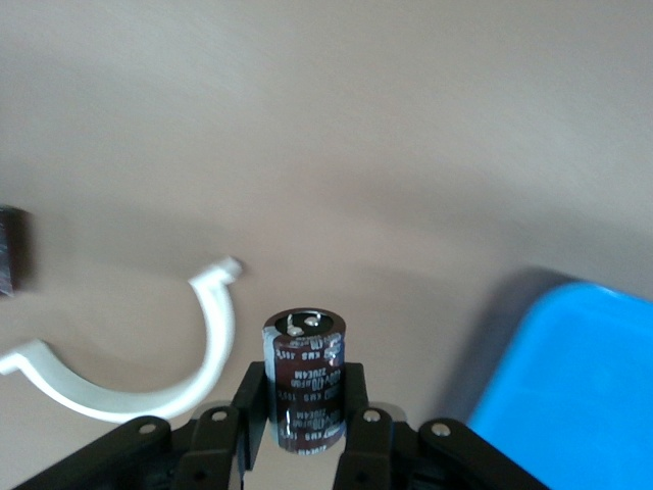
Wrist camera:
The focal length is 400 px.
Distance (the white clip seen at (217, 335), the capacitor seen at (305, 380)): 0.17 m
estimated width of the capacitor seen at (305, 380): 0.03 m
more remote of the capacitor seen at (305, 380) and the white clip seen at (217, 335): The white clip
